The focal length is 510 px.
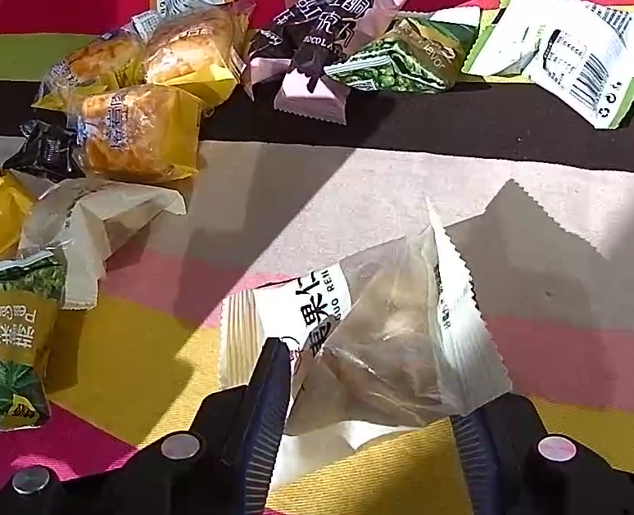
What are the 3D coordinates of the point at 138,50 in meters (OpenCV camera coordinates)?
(-0.100, -0.111, 0.247)

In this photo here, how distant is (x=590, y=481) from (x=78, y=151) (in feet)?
0.724

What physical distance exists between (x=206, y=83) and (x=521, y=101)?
0.134m

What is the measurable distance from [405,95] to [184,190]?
9.8cm

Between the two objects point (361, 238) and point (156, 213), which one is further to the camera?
point (156, 213)

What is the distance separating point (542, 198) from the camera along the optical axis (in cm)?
15.0

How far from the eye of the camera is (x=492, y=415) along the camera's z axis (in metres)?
0.087

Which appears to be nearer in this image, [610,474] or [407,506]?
[610,474]

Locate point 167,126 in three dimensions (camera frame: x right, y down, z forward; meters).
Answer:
(-0.061, -0.052, 0.193)

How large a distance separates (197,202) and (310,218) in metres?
0.050

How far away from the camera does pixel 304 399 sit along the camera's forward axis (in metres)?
0.131

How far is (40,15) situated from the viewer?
0.326 metres

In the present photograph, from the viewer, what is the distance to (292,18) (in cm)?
21.9

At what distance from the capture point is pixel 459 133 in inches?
6.94

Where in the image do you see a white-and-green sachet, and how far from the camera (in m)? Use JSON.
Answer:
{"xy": [575, 45], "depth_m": 0.151}

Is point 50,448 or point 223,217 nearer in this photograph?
point 50,448

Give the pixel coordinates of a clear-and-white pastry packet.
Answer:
[370,332]

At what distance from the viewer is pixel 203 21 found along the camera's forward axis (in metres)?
0.223

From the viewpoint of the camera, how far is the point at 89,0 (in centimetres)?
31.5
